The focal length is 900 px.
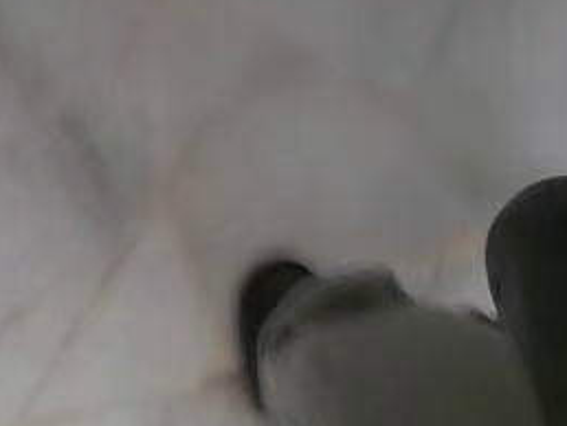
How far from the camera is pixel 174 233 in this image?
0.60 meters

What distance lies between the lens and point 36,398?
0.61 meters

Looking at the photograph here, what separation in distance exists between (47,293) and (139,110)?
140 mm

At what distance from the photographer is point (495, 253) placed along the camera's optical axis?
0.11m

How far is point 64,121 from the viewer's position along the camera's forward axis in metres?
0.59

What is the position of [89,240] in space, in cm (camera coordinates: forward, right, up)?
(60.1, -13.2, -1.9)

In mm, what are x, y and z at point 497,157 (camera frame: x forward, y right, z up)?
(620, 139, 38)

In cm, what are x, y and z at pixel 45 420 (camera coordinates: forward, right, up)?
(61.0, -16.5, -14.4)

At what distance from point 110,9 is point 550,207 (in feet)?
1.71

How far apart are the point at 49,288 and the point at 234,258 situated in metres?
0.13

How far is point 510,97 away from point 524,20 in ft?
0.17

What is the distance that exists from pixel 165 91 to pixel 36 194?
0.370 feet

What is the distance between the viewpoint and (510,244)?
104 mm

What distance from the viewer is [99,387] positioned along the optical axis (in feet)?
2.00

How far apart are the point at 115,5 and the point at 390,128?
200mm

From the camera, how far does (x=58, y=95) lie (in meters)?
0.59

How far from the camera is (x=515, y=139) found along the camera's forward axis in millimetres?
620

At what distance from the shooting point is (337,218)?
61.3 cm
